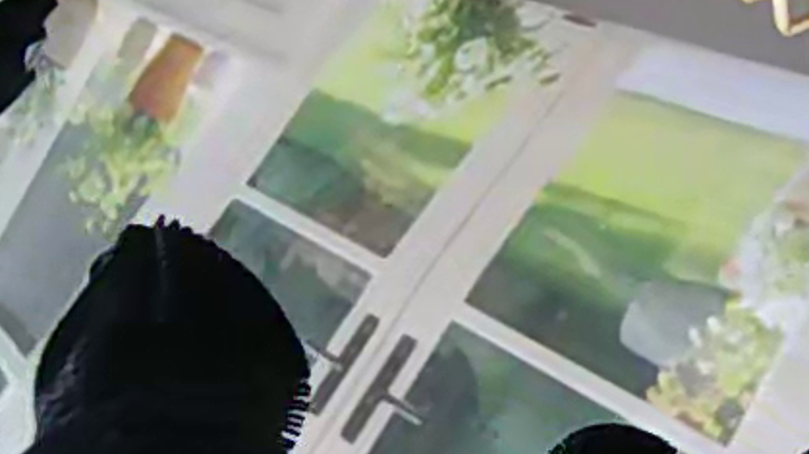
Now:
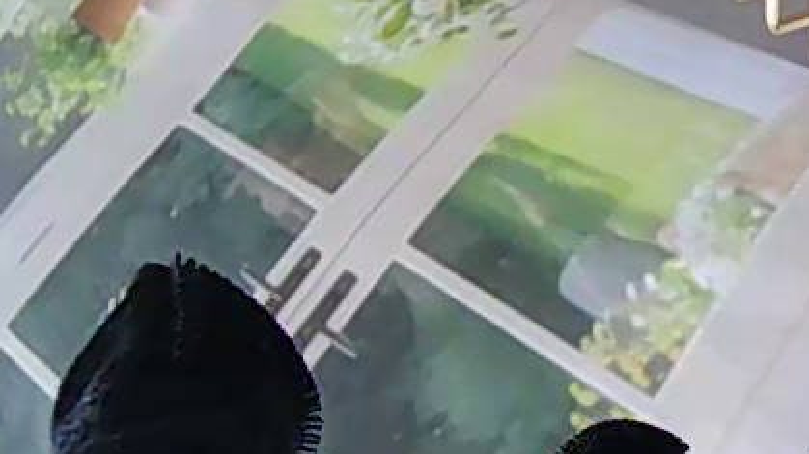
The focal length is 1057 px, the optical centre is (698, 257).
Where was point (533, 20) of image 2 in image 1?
[574, 63]
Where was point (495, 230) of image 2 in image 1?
[551, 282]
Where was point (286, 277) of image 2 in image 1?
[346, 346]
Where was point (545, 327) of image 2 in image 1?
[608, 379]
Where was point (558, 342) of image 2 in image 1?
[623, 394]
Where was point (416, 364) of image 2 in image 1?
[480, 426]
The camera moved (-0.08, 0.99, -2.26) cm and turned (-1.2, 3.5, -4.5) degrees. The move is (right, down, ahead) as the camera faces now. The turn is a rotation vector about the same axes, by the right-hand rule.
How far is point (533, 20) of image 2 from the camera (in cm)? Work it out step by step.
Same point in image 1: (574, 63)
Lens distortion: small
Corrected for the turn = (574, 63) rotated by (1.2, -3.5, 4.5) degrees = (524, 26)
Disparity in x = 524 - 533 = -9 px, too small to triangulate
Estimated depth ≈ 70.0 cm
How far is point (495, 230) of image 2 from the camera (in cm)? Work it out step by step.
Same point in image 1: (551, 282)
Lens distortion: small
Corrected for the turn = (551, 282) rotated by (1.2, -3.5, 4.5) degrees = (484, 246)
Disparity in y = 246 - 230 = 16 px
Pixels from centre = 246 - 257 = -11 px
Depth = (focal length · move down - pixels from centre · move ahead) / disparity = (1057 · 0.99 - (-11) · (-2.26)) / 16 = (1046.43 - 24.86) / 16 = 1021.57 / 16 = 63.8 cm
